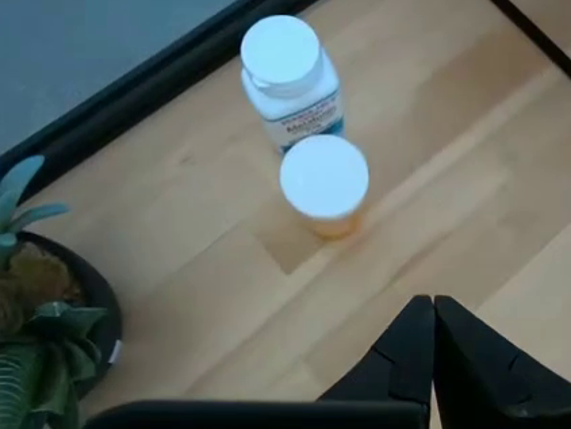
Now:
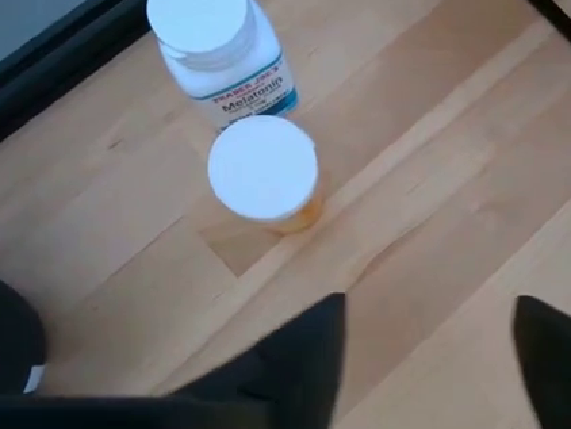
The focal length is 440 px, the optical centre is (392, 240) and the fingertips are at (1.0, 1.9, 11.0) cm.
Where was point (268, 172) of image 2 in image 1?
[330, 180]
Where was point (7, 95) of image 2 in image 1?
[107, 115]
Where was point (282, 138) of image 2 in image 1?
[340, 153]
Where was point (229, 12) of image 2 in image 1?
[304, 51]
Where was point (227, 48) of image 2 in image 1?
[303, 79]
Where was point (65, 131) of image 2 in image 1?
[146, 147]
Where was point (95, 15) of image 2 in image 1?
[188, 49]
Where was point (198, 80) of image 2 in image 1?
[272, 105]
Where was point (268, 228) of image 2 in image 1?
[319, 231]
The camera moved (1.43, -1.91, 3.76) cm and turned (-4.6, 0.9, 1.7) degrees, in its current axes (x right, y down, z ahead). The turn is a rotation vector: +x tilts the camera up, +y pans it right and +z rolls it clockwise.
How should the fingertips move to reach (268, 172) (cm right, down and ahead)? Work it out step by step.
In image 1: (330, 180)
Lens distortion: small
Corrected for the turn = (330, 180) rotated by (4.6, -0.9, -1.7) degrees = (320, 145)
Parallax in x = 320 − 268 = 52 px
Pixels from centre = 320 − 392 = -72 px
Depth = (focal length × move right − pixels from centre × move ahead) ÷ parallax = (440 × 1.43 − (-72) × 3.76) ÷ 52 = (629.2 − (-270.72)) ÷ 52 = 899.92 ÷ 52 = 17.3 cm
Right of the camera = (x − centre x) × depth ÷ focal length = (268 − 392) × 17.3 ÷ 440 = -4.9 cm
Down from the camera = (y − centre y) × depth ÷ focal length = (172 − 240) × 17.3 ÷ 440 = -2.7 cm
Offset = (right, down, depth) − fingertips = (-4.9, -2.7, 17.3) − (1.0, 1.9, 11.0) = (-5.9, -4.6, 6.3) cm
If I closed now, would that point be between the fingertips? no
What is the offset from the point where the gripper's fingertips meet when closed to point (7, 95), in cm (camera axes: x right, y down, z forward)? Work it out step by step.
In image 1: (107, 115)
Lens distortion: small
Corrected for the turn = (107, 115) rotated by (4.6, -0.9, -1.7) degrees = (85, 83)
Parallax in x = 85 − 7 = 78 px
Pixels from centre = 85 − 392 = -307 px
Depth = (focal length × move right − pixels from centre × move ahead) ÷ parallax = (440 × 1.43 − (-307) × 3.76) ÷ 78 = (629.2 − (-1154.32)) ÷ 78 = 1783.52 ÷ 78 = 22.9 cm
Right of the camera ≈ -20.4 cm
Down from the camera ≈ -7.7 cm
Offset = (right, down, depth) − fingertips = (-20.4, -7.7, 22.9) − (1.0, 1.9, 11.0) = (-21.4, -9.6, 11.9) cm
If I closed now, would that point be between the fingertips? no
